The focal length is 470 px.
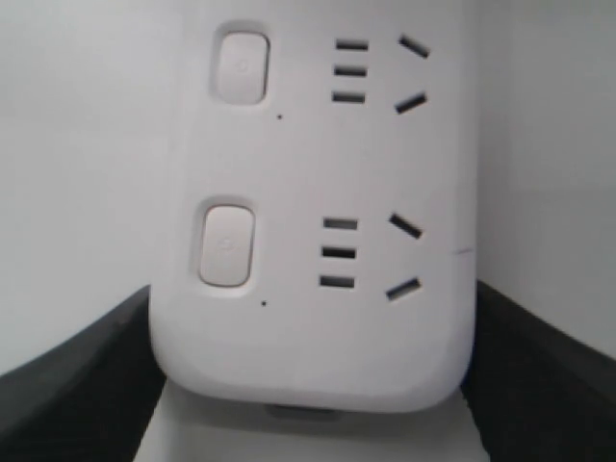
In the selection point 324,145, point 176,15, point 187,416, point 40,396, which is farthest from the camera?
point 176,15

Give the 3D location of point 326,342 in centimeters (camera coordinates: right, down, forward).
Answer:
(0.4, 2.7, 9.8)

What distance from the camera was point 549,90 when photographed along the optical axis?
14.1 cm

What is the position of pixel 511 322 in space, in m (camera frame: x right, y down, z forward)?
(0.045, 0.025, 0.104)

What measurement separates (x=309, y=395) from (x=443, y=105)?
0.226 ft

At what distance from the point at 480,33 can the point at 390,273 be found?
0.087 meters

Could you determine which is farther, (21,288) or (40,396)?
(21,288)

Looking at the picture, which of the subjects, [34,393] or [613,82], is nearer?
[34,393]

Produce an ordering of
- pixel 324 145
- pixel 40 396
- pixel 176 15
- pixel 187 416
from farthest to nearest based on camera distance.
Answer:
pixel 176 15 > pixel 187 416 > pixel 324 145 > pixel 40 396

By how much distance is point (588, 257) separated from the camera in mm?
133

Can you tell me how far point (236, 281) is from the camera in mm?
101

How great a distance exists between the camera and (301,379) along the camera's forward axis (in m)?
0.096

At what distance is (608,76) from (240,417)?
142 mm

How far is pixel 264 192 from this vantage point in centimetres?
10.4

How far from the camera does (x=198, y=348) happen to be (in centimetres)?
9.8

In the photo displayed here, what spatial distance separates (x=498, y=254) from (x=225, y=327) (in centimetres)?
7.9

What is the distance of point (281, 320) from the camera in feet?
0.324

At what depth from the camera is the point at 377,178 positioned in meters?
0.104

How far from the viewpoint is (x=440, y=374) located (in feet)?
0.316

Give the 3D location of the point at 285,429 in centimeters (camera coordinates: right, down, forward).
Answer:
(-0.5, 5.7, 12.4)

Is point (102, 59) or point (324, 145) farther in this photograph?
point (102, 59)

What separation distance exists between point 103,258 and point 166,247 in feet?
0.142
